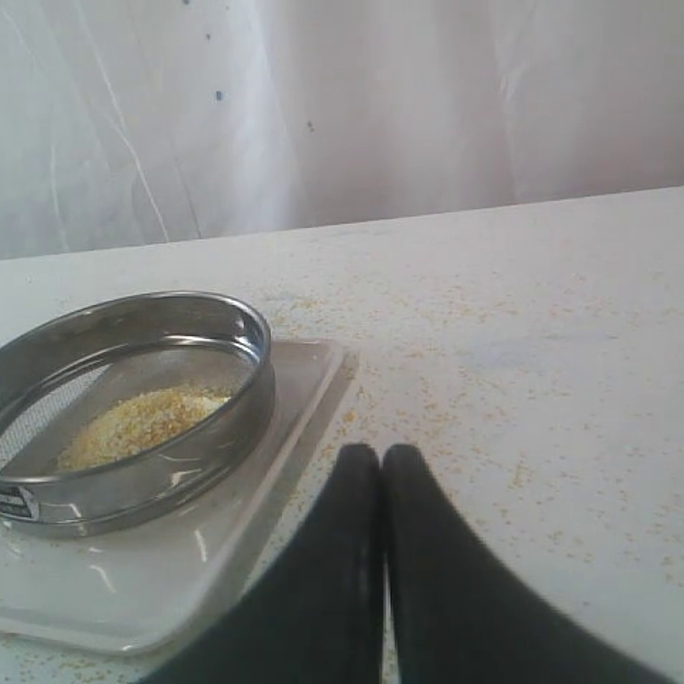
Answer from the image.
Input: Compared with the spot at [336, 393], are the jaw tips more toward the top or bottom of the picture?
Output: The jaw tips are closer to the bottom edge than the spot at [336, 393].
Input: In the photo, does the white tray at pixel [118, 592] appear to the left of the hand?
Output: yes
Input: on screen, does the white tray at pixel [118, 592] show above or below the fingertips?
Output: The white tray at pixel [118, 592] appears below the fingertips in the photo.
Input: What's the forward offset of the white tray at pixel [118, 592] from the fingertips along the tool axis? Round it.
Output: Roughly 18 cm ahead of the tips.
